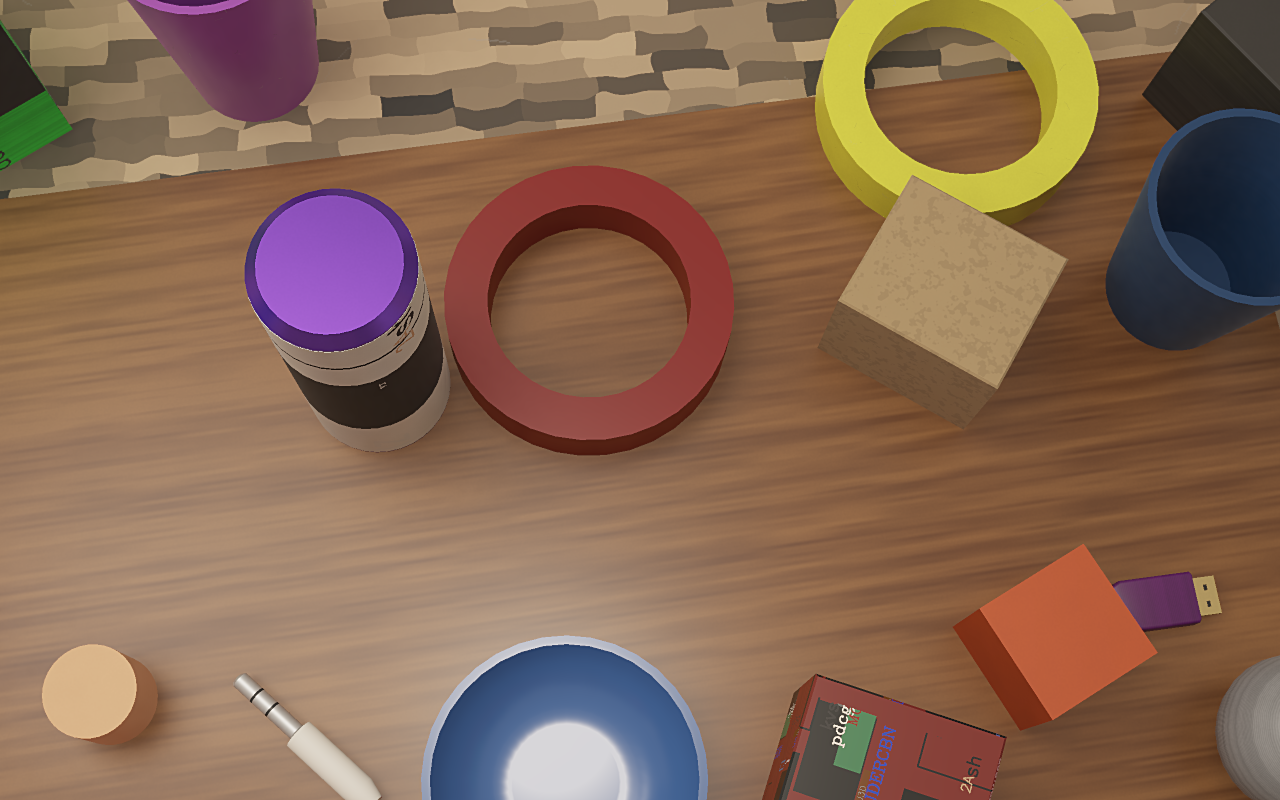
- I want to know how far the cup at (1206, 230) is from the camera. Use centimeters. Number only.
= 65.3
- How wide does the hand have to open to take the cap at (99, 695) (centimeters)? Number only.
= 3.9
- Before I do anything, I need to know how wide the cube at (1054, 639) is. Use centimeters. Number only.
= 5.7
